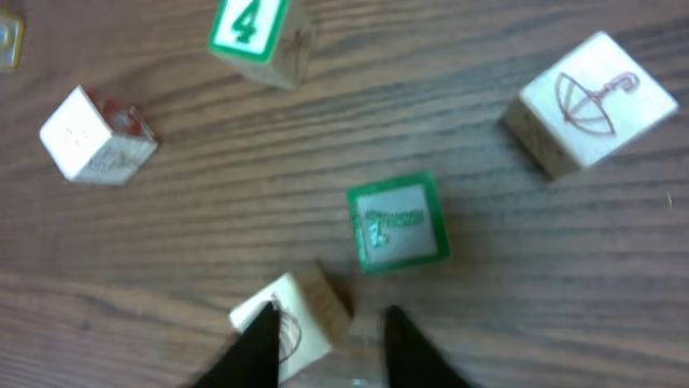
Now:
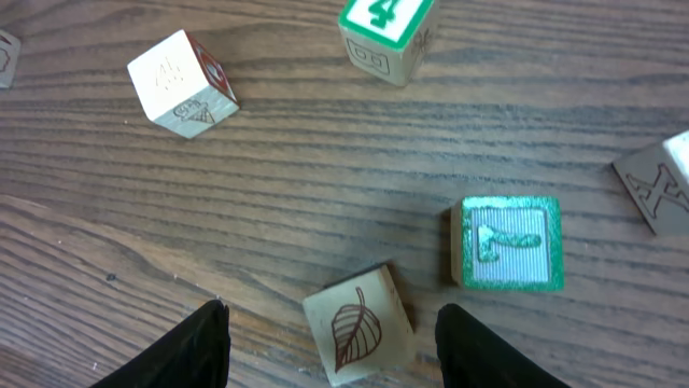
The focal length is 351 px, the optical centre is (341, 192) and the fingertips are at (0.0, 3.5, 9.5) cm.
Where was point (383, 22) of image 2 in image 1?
[247, 37]
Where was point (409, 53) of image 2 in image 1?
[281, 60]
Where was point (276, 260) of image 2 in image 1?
[221, 279]
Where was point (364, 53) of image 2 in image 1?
[245, 69]
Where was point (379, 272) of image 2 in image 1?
[290, 274]
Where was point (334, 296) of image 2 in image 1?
[255, 303]
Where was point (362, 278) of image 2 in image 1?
[276, 283]
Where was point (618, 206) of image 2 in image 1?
[516, 158]
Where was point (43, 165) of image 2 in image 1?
[4, 239]
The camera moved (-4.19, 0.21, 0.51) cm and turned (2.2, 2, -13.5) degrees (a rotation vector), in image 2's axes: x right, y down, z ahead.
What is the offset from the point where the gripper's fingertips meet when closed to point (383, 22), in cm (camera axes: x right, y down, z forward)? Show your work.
Match in image 1: (247, 37)
Lens distortion: small
Without the rotation = (247, 37) rotated by (-2.2, -2, 13.5) degrees = (273, 33)
Shift in x = 273 − 383 = -110 px
Pixels from centre = 273 − 341 = -68 px
Depth = (focal length × move right − pixels from centre × move ahead) ÷ shift = (351 × (-4.19) − (-68) × 0.51) ÷ (-110) = (-1470.69 − (-34.68)) ÷ (-110) = -1436.01 ÷ (-110) = 13.1 cm
Right of the camera = (x − centre x) × depth ÷ focal length = (383 − 341) × 13.1 ÷ 351 = 1.6 cm
Down from the camera = (y − centre y) × depth ÷ focal length = (22 − 192) × 13.1 ÷ 351 = -6.3 cm
Offset = (right, down, depth) − fingertips = (1.6, -6.3, 13.1) − (0.0, 3.5, 9.5) = (1.6, -9.8, 3.6) cm
Between the fingers? no
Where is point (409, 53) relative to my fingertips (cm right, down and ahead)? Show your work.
Match in image 1: (281, 60)
Lens distortion: small
Without the rotation = (281, 60) rotated by (-2.2, -2, 13.5) degrees = (300, 63)
Shift in x = 300 − 409 = -109 px
Pixels from centre = 300 − 341 = -41 px
Depth = (focal length × move right − pixels from centre × move ahead) ÷ shift = (351 × (-4.19) − (-41) × 0.51) ÷ (-109) = (-1470.69 − (-20.91)) ÷ (-109) = -1449.78 ÷ (-109) = 13.3 cm
Right of the camera = (x − centre x) × depth ÷ focal length = (409 − 341) × 13.3 ÷ 351 = 2.6 cm
Down from the camera = (y − centre y) × depth ÷ focal length = (53 − 192) × 13.3 ÷ 351 = -5.3 cm
Offset = (right, down, depth) − fingertips = (2.6, -5.3, 13.3) − (0.0, 3.5, 9.5) = (2.6, -8.8, 3.8) cm
Between the fingers? no
